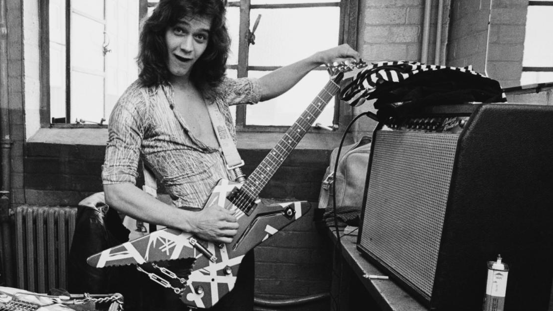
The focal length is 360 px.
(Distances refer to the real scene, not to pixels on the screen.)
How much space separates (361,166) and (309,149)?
1.67 ft

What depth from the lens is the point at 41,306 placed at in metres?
0.95

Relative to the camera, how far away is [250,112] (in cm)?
237

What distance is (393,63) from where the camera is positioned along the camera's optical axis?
97 cm

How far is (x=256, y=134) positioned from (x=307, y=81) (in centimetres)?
47

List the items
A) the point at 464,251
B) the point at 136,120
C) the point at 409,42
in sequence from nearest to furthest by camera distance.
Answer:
the point at 464,251 → the point at 136,120 → the point at 409,42

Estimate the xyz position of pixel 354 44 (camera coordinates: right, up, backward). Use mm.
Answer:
(467, 668, -2160)

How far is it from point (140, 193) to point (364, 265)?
0.77 metres

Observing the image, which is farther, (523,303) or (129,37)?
(129,37)

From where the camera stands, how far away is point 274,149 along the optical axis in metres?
1.41

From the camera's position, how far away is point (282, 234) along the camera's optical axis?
2.19 metres

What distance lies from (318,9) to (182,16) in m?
1.18

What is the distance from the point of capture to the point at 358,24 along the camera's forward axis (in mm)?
2139

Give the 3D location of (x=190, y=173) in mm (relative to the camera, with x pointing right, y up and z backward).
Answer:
(-310, -66, -1316)

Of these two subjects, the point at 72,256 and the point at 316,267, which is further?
the point at 316,267

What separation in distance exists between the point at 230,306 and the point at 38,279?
1.47 metres

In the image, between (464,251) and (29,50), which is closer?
(464,251)

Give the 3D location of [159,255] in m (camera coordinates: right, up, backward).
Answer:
(-0.39, -0.34, -1.23)

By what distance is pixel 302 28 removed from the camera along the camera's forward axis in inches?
89.3

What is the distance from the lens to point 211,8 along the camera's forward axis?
52.4 inches

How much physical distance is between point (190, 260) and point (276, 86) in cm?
77

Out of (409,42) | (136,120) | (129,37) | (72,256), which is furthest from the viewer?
(129,37)

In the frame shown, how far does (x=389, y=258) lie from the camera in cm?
94
